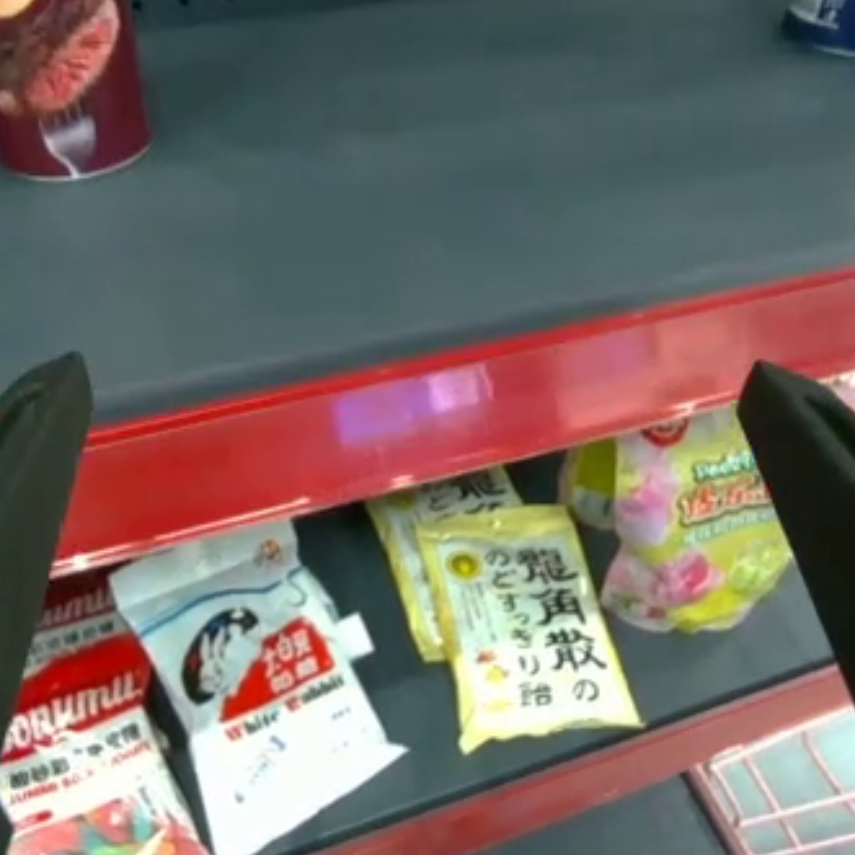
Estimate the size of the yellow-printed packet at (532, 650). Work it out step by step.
True span ≈ 18.3 cm
Edge pixels: (504, 511), (550, 733)
Apparent span = √((550 - 504)² + (733 - 511)²) = 227 px
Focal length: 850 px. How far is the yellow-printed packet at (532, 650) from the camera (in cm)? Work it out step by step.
Distance = focal length · true span / apparent span = 850 · 18.3 / 227 = 68.5 cm
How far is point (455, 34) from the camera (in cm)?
45.5
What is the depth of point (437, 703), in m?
0.622
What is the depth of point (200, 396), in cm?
24.6
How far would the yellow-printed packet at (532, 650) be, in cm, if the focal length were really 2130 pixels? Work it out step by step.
Distance = focal length · true span / apparent span = 2130 · 18.3 / 227 = 171.7 cm
